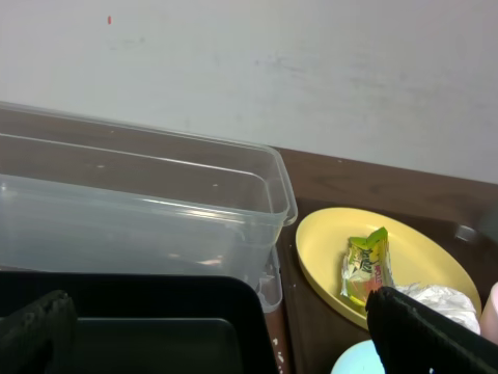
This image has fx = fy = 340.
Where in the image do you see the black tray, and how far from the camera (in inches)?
[144, 322], 10.6 inches
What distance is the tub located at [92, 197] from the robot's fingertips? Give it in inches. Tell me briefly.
The gap is 6.8 inches.
